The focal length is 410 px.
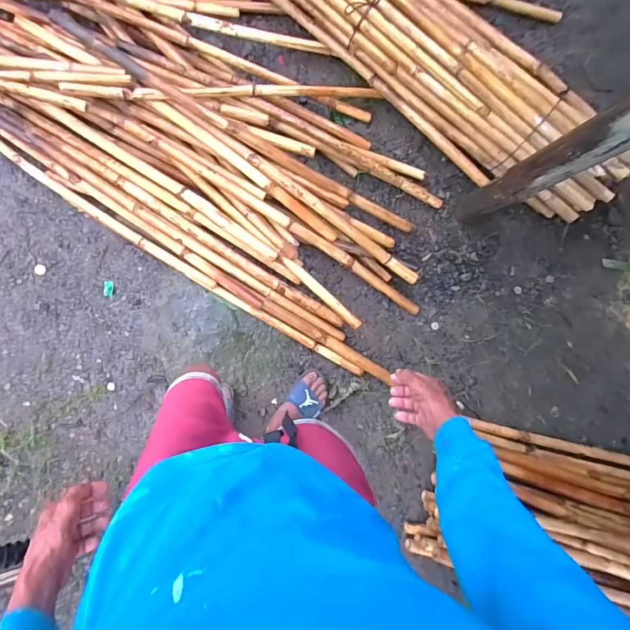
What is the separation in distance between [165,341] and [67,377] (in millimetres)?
307

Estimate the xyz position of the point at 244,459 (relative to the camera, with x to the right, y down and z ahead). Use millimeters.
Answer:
(-87, 173, 512)

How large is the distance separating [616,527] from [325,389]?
908mm

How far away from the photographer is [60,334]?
1.23 meters

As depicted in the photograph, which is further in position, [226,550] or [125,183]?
[125,183]

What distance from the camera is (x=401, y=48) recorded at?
3.743ft

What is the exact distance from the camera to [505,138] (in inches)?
46.95

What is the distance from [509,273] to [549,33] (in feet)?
2.84

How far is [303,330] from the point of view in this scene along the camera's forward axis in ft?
4.25

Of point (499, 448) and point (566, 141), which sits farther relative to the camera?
point (499, 448)

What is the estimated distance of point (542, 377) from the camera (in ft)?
4.64

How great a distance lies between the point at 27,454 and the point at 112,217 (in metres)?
0.75

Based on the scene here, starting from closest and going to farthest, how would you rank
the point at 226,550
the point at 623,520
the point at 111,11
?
the point at 226,550 < the point at 111,11 < the point at 623,520

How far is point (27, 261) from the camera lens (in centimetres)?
121.3

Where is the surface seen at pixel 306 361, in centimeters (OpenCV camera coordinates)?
(-3.3, 14.4, 134.1)

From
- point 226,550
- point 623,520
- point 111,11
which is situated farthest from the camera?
point 623,520

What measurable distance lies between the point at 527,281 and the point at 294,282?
2.546 feet

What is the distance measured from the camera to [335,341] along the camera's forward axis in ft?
4.29

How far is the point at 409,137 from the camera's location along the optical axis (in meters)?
1.34

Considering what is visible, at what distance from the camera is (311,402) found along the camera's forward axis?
128.4 cm

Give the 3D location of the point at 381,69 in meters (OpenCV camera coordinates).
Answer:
(0.195, -0.735, 1.192)

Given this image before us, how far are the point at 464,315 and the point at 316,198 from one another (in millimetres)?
622

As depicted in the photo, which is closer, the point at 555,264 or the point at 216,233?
the point at 216,233
